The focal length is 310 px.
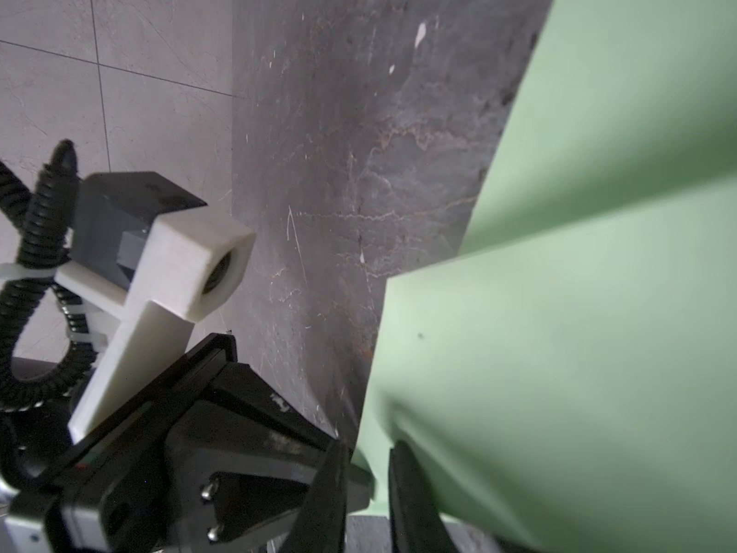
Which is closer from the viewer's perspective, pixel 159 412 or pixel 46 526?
pixel 46 526

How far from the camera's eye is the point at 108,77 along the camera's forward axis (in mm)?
466

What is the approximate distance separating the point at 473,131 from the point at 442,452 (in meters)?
0.079

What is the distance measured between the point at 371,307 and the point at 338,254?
39mm

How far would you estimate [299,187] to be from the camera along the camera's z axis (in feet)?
0.691

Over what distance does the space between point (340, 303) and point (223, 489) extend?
3.43 inches

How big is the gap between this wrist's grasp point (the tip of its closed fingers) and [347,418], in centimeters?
6.7

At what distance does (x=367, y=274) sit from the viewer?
0.134m

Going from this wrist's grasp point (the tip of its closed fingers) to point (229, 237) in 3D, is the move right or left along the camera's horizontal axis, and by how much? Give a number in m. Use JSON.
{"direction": "left", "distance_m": 0.046}

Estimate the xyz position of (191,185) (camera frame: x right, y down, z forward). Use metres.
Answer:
(-0.320, -0.154, 0.561)

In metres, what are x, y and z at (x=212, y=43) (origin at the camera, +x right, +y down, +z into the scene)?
(-0.257, -0.360, 0.510)

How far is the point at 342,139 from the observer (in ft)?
0.497

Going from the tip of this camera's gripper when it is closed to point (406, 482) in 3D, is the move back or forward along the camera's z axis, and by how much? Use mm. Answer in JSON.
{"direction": "back", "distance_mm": 21}

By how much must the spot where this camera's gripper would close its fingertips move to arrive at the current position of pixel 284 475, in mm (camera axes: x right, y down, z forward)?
(-31, 21, 25)

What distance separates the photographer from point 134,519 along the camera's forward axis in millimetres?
103

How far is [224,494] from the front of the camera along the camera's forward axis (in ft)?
0.402

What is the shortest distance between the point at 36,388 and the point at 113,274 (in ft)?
0.200

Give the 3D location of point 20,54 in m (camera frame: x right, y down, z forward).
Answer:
(-0.471, -0.284, 0.419)

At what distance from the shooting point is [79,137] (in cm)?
47.2

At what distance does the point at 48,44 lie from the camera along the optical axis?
16.83 inches

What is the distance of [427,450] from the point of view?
0.279 ft

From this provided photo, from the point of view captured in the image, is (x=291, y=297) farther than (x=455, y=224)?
Yes

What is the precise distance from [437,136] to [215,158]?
0.581 metres

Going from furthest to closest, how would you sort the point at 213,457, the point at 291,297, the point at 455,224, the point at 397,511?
the point at 291,297
the point at 213,457
the point at 455,224
the point at 397,511

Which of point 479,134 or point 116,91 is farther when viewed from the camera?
point 116,91

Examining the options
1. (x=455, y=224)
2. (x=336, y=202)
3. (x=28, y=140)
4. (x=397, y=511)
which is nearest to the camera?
(x=397, y=511)
